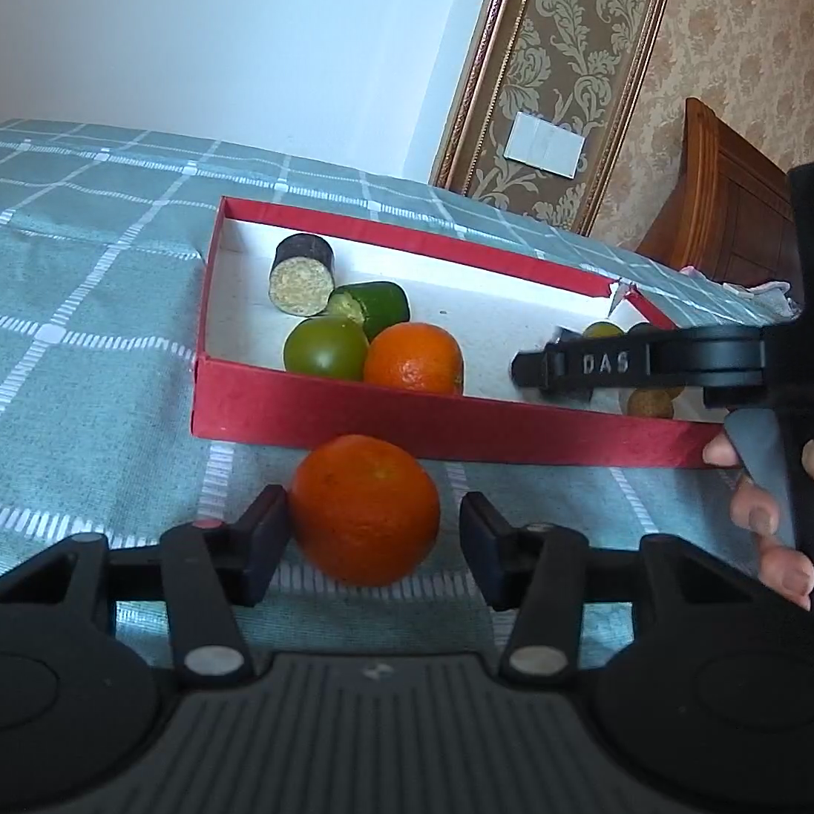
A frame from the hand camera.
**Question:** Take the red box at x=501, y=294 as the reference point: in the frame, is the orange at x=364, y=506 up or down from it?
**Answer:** Down

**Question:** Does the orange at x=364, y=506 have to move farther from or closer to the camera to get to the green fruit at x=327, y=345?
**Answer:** Farther

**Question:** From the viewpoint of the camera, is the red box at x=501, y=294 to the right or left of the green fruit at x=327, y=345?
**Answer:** Right

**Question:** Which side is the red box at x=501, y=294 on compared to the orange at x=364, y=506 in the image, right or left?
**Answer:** Right

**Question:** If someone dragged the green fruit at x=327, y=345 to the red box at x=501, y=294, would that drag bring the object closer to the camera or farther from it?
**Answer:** Farther

